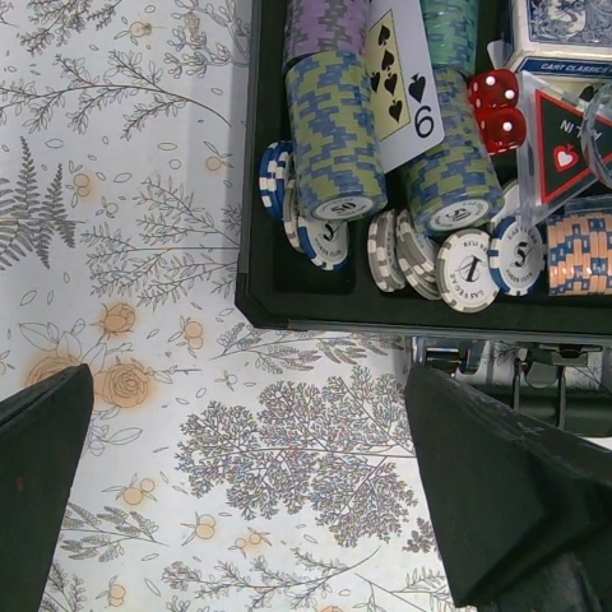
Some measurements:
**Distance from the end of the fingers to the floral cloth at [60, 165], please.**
approx 23.2 cm

